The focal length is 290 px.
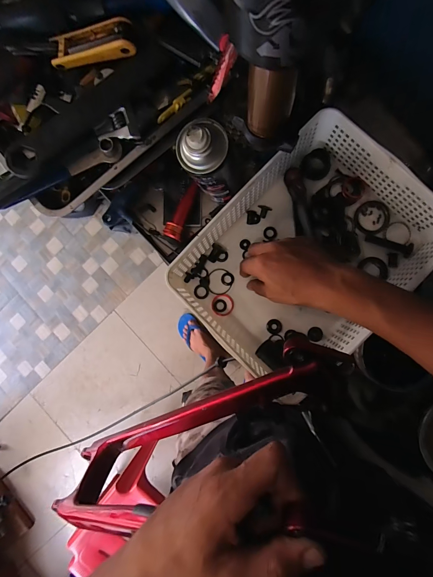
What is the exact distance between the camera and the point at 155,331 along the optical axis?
1.415 meters

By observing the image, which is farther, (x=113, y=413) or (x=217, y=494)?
(x=113, y=413)

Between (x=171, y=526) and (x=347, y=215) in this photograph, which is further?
(x=347, y=215)

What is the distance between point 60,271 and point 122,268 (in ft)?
0.991

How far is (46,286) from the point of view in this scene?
145.1 centimetres

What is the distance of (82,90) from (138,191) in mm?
155

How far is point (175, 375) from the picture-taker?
1.376m

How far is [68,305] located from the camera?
1.435 meters

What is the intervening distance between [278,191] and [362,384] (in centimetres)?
32.3

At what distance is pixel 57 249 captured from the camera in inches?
56.78

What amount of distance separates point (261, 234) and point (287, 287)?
0.142 meters

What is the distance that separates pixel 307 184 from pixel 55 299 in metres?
1.373

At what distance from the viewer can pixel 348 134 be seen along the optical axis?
0.400m

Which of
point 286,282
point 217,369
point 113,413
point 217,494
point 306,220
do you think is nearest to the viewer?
point 217,494

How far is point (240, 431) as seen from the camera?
467 millimetres

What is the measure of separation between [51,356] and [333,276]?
1.500 meters

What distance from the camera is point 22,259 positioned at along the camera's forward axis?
4.807 ft

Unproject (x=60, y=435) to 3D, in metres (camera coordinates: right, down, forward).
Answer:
(-0.771, 0.728, 1.447)

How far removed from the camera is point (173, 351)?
139.1 centimetres

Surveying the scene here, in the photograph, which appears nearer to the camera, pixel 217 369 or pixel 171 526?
pixel 171 526

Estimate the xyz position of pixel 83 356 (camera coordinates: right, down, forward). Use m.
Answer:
(-0.649, 0.334, 1.428)

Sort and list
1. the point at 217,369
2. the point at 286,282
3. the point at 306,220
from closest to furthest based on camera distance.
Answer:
the point at 286,282 → the point at 306,220 → the point at 217,369

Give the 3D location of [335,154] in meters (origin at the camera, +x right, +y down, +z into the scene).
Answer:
(0.181, -0.204, 0.447)
